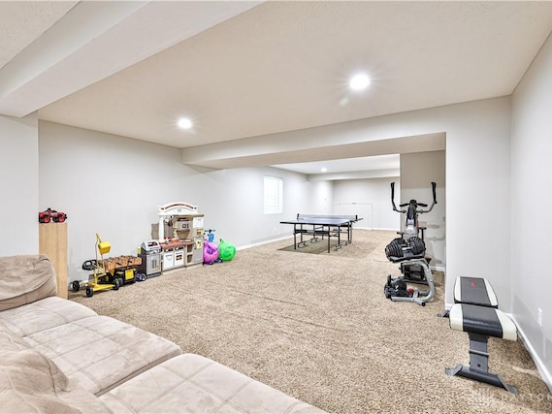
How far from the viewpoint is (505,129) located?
113 inches

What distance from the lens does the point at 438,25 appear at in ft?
5.61

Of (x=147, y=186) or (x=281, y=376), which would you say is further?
(x=147, y=186)

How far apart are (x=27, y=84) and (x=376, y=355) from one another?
3.36 metres

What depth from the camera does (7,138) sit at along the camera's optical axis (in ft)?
8.15

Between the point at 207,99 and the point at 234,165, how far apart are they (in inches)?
112

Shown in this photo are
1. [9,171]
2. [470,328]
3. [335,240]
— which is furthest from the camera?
[335,240]

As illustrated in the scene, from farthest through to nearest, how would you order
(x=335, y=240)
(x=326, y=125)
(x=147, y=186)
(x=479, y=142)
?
(x=335, y=240) > (x=147, y=186) > (x=326, y=125) > (x=479, y=142)

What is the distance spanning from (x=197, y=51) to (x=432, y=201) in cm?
468

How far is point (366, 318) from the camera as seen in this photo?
2.91 meters

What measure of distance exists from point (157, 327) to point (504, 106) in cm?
416

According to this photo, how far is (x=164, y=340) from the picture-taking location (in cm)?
157

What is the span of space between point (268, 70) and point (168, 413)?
7.62ft

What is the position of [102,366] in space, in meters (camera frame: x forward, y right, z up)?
(1.29, -0.86, -0.79)

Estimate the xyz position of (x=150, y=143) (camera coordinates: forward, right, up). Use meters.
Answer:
(4.86, -2.32, 1.16)

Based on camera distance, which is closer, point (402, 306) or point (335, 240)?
point (402, 306)

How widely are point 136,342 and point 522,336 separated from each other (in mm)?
3101

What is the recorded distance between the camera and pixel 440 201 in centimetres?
498

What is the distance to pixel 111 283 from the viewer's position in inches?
149

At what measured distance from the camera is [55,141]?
11.9 feet

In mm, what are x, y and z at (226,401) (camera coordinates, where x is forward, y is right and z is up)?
(1069, -201, -780)

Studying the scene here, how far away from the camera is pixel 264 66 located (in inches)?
86.1

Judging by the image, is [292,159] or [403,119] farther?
[292,159]
